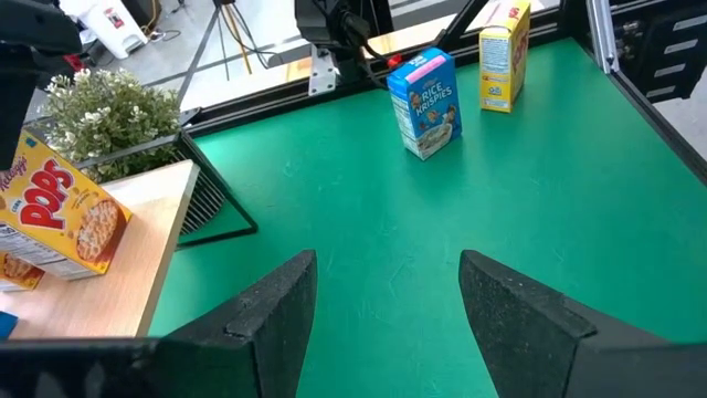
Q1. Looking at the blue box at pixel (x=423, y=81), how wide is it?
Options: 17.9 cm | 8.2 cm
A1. 8.2 cm

